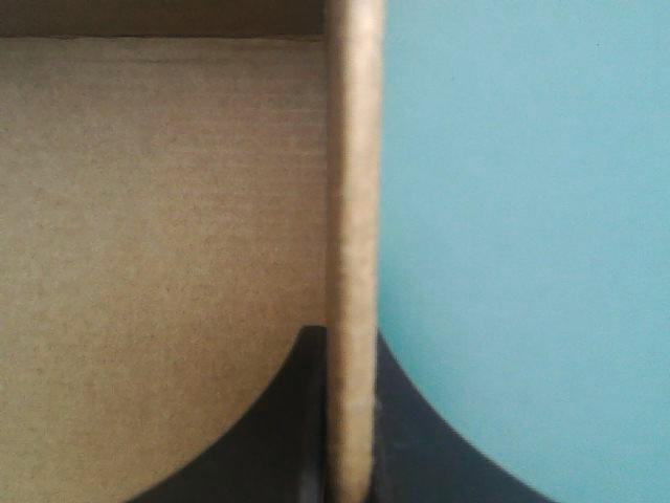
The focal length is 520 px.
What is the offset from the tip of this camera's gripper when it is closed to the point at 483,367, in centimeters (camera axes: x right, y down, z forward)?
(9.8, 6.1, 22.4)

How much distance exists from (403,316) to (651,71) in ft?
0.844

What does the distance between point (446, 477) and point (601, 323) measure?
1.073ft

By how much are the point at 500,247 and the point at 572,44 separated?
6.61 inches

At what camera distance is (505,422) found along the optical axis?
1.106 feet

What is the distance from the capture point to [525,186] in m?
0.373

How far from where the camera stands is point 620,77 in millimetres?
385

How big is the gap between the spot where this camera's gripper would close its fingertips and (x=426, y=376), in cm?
24.4

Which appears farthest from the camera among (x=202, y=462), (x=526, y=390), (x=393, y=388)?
(x=526, y=390)

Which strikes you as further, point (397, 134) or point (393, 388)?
point (397, 134)

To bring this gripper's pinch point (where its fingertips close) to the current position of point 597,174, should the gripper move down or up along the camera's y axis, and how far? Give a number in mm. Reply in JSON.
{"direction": "up", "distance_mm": 70}

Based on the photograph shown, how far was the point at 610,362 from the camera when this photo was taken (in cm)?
34.0

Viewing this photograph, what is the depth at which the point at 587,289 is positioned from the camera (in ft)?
1.155

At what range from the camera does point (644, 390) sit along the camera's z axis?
33.4 cm

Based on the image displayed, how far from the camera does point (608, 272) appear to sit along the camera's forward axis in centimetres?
35.3

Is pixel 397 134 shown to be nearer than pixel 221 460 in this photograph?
No

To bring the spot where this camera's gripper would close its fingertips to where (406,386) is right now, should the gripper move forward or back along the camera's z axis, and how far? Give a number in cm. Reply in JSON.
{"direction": "back", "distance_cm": 3.1}

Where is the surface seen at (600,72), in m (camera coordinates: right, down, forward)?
(0.198, -0.115, 0.387)

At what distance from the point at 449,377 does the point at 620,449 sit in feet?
0.365

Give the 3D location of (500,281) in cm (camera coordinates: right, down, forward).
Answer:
(11.5, 3.7, 35.9)

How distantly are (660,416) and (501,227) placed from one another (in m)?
0.152

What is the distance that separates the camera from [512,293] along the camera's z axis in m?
0.356

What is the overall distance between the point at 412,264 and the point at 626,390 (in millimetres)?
156

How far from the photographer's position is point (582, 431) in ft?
1.089

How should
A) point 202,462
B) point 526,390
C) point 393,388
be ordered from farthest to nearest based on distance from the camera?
point 526,390
point 393,388
point 202,462

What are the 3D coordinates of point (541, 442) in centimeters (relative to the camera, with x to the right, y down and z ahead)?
(13.2, 13.7, 33.3)

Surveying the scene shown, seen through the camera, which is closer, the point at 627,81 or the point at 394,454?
the point at 394,454
